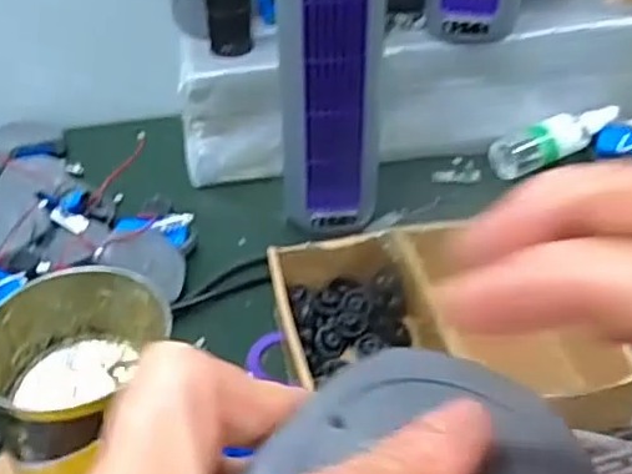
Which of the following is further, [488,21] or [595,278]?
[488,21]

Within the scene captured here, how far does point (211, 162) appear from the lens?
746 mm

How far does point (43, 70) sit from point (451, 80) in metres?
1.025

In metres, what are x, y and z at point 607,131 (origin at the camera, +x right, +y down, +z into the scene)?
(0.276, -0.104, 0.775)

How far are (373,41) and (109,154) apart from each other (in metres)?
0.346

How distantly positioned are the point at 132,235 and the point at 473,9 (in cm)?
36.6

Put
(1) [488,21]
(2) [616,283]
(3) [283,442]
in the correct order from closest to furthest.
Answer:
1. (2) [616,283]
2. (3) [283,442]
3. (1) [488,21]

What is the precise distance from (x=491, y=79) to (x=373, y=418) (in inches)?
25.25

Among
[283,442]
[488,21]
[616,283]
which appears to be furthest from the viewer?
[488,21]

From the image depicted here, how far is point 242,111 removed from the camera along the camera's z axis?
725mm

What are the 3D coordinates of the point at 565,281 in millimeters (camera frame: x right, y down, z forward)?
(40, 7, 131)

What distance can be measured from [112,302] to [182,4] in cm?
37.6

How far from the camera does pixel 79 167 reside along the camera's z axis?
2.502ft

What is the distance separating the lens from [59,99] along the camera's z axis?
59.61 inches

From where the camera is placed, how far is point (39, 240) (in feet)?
2.105

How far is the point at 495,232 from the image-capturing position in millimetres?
161

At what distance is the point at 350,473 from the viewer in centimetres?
14.7

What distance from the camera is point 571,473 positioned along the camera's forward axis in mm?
171

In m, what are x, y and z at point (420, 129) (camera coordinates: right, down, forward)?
(0.105, -0.113, 0.800)

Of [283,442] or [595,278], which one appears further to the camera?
[283,442]

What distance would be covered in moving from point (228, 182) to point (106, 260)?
0.214 m

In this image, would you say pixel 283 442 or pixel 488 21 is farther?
pixel 488 21

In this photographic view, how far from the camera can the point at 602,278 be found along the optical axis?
13.0cm
